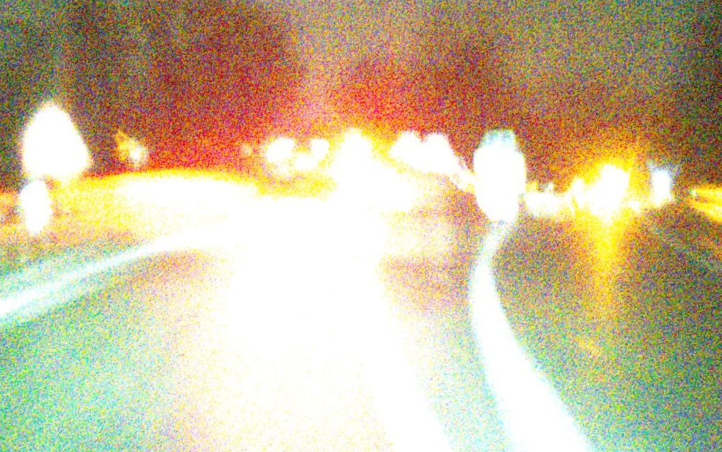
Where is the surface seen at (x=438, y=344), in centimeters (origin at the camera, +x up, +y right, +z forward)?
(-102, 69, 1102)

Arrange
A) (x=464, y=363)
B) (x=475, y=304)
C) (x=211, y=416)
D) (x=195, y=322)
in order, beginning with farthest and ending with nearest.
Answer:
(x=475, y=304)
(x=195, y=322)
(x=464, y=363)
(x=211, y=416)

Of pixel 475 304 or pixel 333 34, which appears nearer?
pixel 475 304

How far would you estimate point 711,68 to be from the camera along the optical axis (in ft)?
82.7

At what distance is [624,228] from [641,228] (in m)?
0.34

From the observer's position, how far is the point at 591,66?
82.7ft

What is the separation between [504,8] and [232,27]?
5622mm

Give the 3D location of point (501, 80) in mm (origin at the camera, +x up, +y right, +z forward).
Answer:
(2892, 2915, 25190)

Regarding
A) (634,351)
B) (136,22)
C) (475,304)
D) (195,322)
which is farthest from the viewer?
(136,22)

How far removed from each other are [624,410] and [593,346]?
10.0ft

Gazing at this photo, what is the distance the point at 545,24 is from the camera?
24998 millimetres

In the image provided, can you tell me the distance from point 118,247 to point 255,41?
492cm

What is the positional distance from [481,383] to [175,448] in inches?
124

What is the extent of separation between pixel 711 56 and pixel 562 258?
498 cm

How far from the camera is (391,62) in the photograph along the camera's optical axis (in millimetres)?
24914

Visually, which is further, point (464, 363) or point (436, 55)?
point (436, 55)

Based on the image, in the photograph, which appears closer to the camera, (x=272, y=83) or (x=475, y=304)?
(x=475, y=304)

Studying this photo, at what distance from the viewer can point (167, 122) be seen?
81.1 feet

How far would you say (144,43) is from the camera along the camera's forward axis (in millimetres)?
24601

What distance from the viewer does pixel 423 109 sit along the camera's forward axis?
25019 mm

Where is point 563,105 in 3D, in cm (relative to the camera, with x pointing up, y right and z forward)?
(241, 421, 2539)

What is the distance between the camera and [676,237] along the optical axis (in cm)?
2530

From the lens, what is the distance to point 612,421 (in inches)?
314
